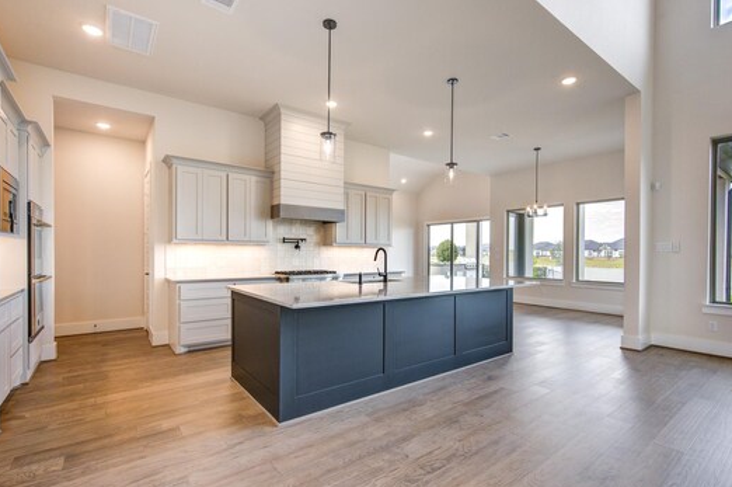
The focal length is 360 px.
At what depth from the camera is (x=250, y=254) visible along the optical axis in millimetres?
5463

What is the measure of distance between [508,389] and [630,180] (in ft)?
10.8

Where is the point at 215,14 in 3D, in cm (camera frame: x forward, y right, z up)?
(317, -127, 193)

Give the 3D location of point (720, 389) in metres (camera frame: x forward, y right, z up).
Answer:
(3.20, 3.20, -1.32)

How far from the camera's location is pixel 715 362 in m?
3.98

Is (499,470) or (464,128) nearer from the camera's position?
(499,470)

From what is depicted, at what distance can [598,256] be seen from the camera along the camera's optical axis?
7465 mm

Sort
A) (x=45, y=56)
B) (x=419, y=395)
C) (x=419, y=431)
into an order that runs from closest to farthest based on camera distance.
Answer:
1. (x=419, y=431)
2. (x=419, y=395)
3. (x=45, y=56)

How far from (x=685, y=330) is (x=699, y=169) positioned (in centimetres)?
201

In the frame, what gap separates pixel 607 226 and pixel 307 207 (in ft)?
20.1

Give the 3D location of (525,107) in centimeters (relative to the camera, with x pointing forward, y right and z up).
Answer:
(496, 217, 184)

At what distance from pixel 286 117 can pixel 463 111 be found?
2.46 metres

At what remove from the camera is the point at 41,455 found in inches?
86.3

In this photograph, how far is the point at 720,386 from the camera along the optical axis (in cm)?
326

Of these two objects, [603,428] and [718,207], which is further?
[718,207]

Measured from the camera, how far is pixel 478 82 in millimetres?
4247

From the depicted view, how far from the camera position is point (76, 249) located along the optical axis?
17.8 ft

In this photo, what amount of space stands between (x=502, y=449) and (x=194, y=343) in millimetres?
3658

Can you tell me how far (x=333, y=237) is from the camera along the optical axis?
19.6 feet

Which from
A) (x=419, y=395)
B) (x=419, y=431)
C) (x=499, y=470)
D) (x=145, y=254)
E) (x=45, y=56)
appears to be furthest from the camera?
(x=145, y=254)

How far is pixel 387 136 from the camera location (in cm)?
629

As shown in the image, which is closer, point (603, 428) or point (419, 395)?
point (603, 428)

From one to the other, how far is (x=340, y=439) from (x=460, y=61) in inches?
144
